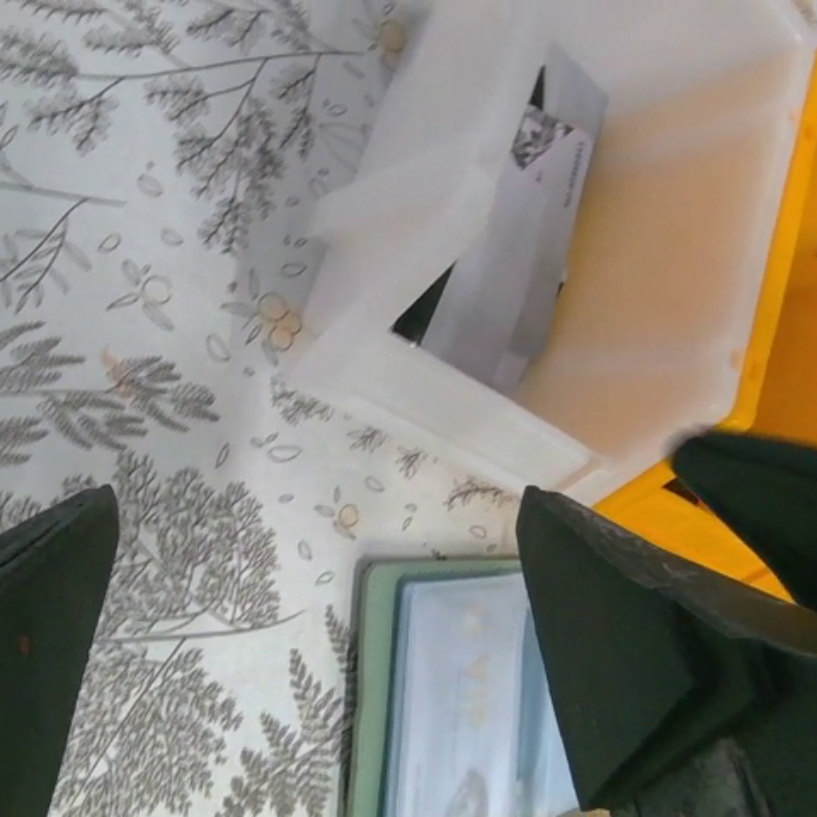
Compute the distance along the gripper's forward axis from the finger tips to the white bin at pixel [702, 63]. Still 7.4 in.
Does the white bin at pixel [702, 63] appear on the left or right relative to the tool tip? Right for the white bin at pixel [702, 63].
